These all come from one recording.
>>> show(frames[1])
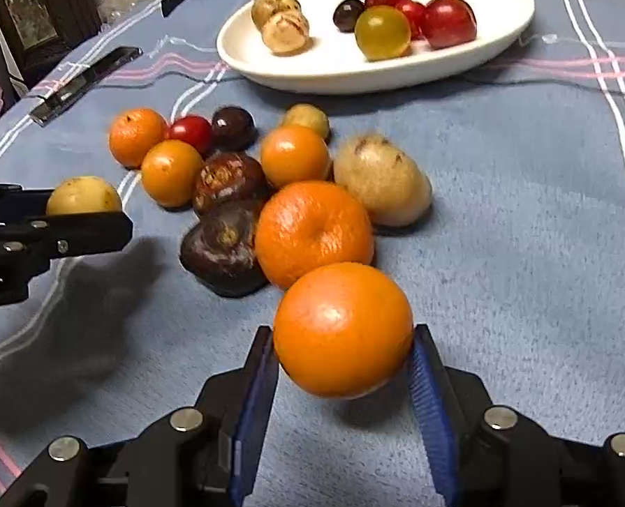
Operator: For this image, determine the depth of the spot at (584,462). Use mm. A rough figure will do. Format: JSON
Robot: {"estimate_mm": 63}
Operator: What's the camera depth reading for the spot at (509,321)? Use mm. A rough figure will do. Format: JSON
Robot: {"estimate_mm": 145}
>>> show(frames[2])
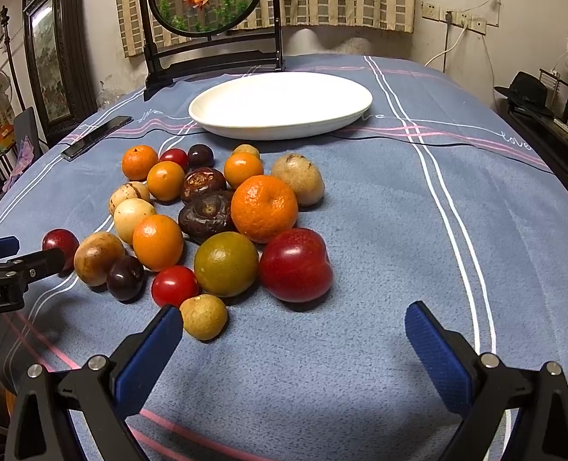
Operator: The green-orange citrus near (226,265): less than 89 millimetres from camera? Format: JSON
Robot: {"estimate": false}
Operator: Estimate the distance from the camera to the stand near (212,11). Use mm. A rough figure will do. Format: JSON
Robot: {"estimate_mm": 461}
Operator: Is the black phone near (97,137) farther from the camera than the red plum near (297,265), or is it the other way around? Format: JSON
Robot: {"estimate": "black phone"}
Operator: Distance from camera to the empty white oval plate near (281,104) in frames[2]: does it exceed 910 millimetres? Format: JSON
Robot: {"estimate": false}
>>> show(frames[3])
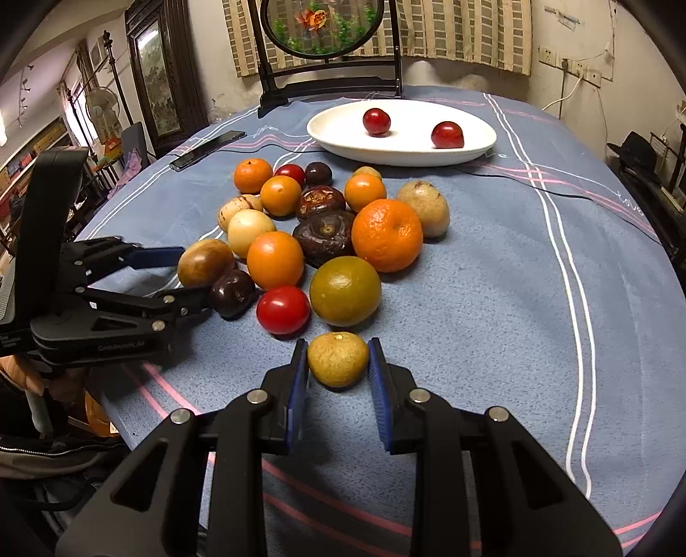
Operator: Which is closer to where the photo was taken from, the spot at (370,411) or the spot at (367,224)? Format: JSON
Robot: {"estimate": "spot at (370,411)"}
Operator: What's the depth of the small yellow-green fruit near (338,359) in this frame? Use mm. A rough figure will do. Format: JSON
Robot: {"estimate_mm": 103}
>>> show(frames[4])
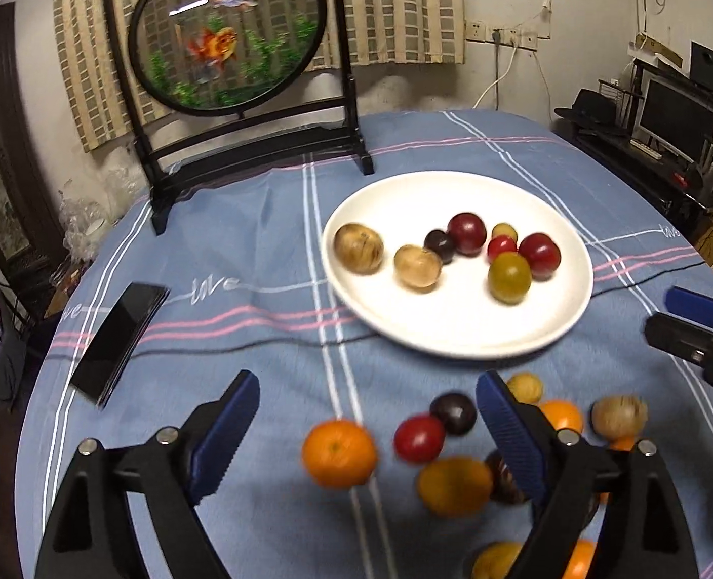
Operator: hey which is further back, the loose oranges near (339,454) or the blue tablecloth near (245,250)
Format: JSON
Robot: {"estimate": "blue tablecloth"}
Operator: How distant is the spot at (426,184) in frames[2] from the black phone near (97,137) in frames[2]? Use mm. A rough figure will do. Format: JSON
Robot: {"estimate_mm": 532}
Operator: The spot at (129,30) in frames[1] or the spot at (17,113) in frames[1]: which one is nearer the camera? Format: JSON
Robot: {"estimate": "spot at (17,113) in frames[1]"}
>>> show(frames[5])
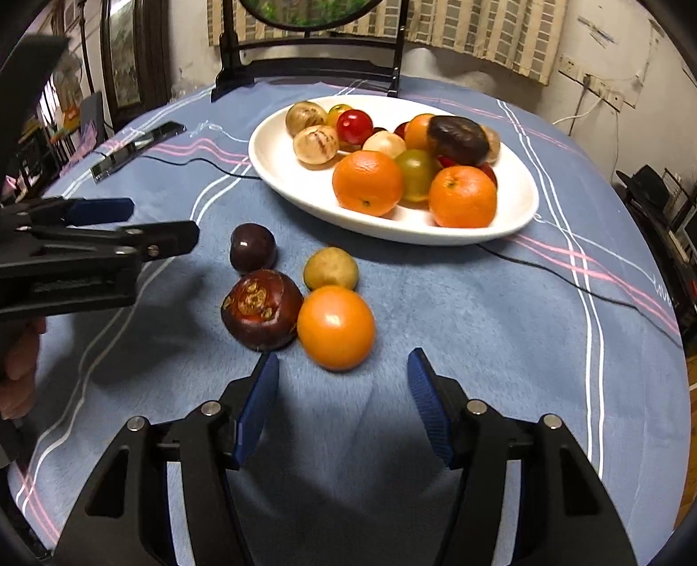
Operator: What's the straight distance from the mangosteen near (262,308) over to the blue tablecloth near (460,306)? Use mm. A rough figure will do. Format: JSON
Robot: {"estimate_mm": 105}
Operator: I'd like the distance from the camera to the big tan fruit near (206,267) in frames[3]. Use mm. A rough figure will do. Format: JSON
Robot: {"estimate_mm": 163}
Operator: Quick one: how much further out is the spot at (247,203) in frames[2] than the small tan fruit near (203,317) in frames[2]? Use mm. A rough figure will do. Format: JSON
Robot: {"estimate_mm": 37}
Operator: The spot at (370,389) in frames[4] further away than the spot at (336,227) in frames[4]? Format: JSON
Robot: {"estimate": false}
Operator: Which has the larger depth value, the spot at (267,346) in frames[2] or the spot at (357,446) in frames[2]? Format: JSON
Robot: {"estimate": "spot at (267,346) in frames[2]"}
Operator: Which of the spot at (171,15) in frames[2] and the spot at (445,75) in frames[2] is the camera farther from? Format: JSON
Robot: {"estimate": "spot at (445,75) in frames[2]"}
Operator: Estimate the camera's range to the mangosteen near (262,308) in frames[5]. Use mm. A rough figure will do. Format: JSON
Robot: {"estimate_mm": 121}
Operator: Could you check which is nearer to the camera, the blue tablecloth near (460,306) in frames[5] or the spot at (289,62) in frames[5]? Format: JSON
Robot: {"estimate": "blue tablecloth near (460,306) in frames[5]"}
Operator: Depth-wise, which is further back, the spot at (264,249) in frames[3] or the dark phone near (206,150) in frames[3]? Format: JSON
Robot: {"estimate": "dark phone near (206,150) in frames[3]"}
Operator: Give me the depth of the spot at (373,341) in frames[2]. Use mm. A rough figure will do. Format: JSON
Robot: {"estimate_mm": 131}
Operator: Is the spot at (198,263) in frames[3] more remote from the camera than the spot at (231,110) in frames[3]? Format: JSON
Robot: {"estimate": false}
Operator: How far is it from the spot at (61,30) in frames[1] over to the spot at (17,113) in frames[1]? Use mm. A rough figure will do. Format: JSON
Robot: {"estimate_mm": 1259}
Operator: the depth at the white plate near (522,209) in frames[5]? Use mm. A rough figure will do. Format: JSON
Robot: {"estimate_mm": 173}
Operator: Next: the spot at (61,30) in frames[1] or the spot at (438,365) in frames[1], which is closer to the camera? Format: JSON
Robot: {"estimate": "spot at (438,365) in frames[1]"}
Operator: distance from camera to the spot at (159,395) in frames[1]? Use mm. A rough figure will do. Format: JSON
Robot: {"estimate_mm": 166}
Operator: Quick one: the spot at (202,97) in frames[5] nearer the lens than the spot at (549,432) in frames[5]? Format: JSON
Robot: {"estimate": false}
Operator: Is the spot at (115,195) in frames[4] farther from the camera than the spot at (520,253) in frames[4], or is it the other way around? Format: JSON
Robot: {"estimate": "spot at (115,195) in frames[4]"}
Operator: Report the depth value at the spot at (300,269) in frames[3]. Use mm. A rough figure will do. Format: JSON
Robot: {"estimate_mm": 164}
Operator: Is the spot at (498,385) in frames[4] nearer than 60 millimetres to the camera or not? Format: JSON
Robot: {"estimate": false}
